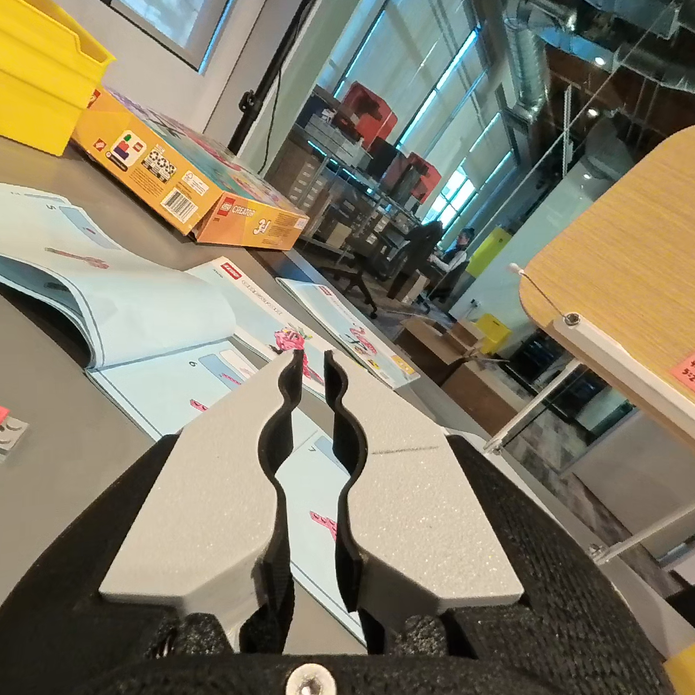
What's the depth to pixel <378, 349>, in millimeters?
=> 571 mm
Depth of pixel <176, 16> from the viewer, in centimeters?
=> 294.9 cm
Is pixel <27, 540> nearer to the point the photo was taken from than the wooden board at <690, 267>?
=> yes
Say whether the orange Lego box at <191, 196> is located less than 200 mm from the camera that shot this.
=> no
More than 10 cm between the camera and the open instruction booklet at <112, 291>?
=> yes
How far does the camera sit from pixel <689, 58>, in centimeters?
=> 367.6 cm
